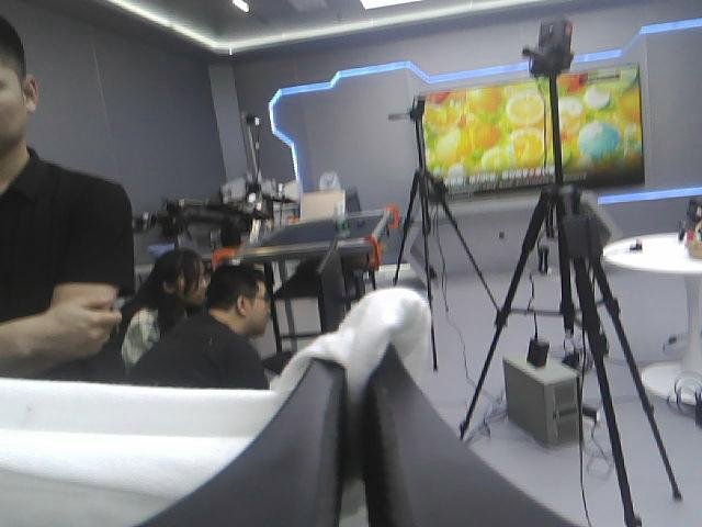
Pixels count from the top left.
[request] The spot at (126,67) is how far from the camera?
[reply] Its depth is about 388 centimetres.
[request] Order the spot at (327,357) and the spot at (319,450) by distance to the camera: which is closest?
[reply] Should be the spot at (319,450).
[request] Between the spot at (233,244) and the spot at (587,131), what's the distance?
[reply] Roughly 322 centimetres in a straight line.
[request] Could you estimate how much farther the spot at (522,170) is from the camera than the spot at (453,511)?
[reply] by 462 centimetres
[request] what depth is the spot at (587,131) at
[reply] About 447 centimetres.
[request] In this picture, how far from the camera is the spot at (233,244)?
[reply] The spot at (233,244) sits about 270 centimetres away.
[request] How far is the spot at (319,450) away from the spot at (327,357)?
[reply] 3 centimetres or so.
